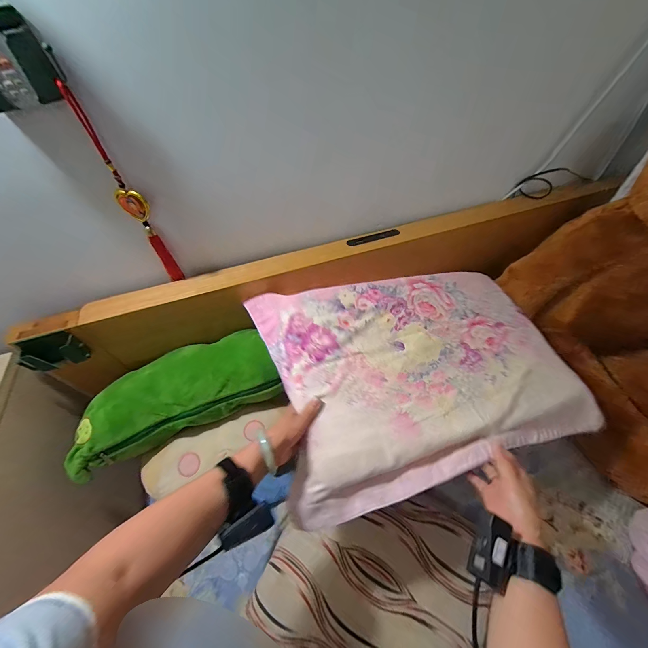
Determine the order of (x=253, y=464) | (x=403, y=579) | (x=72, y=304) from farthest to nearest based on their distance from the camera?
(x=72, y=304) > (x=403, y=579) > (x=253, y=464)

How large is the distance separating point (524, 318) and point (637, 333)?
14.05 inches

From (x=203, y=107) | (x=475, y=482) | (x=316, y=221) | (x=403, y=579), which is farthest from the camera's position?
(x=316, y=221)

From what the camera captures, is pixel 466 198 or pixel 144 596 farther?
pixel 466 198

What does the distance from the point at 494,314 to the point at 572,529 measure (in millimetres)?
500

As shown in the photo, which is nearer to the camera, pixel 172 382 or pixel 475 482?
pixel 475 482

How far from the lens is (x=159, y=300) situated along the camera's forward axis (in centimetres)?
62.8

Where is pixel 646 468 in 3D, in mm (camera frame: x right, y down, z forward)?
(700, 313, 635)

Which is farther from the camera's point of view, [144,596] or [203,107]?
[203,107]

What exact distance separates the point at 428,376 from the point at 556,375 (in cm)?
27.1

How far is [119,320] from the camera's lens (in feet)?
1.991

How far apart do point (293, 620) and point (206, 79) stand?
1.132 meters

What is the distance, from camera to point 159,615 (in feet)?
1.949

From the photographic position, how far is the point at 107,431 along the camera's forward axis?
1.964 ft

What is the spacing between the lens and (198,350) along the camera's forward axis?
2.284 feet

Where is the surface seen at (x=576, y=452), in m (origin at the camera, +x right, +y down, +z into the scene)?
(0.627, 0.320, 0.727)

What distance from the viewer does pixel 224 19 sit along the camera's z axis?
645 mm

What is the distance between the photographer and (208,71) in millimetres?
646

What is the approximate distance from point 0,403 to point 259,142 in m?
0.810

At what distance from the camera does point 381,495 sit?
0.462 meters

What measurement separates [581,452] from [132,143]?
3.824 ft

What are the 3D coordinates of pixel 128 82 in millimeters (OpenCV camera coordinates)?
(-328, -404, 489)

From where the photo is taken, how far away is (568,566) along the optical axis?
0.620 metres
